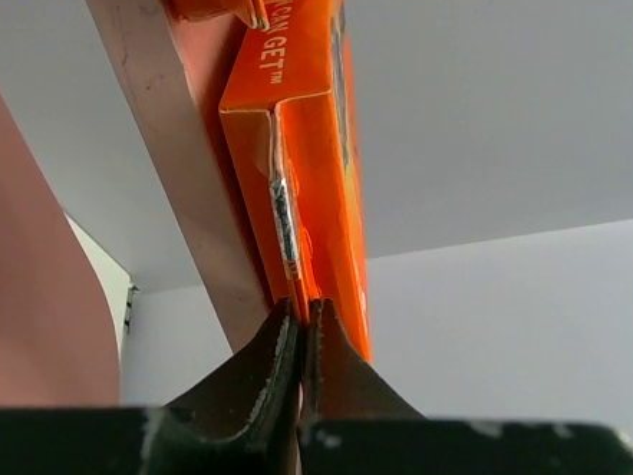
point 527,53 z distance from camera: 53.3 centimeters
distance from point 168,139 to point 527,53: 48.8 centimeters
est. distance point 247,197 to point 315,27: 4.7 centimeters
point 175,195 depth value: 14.2 centimeters
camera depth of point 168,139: 13.4 centimeters
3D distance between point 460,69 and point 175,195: 46.5 centimeters
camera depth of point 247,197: 13.9 centimeters
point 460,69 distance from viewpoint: 54.5 centimeters
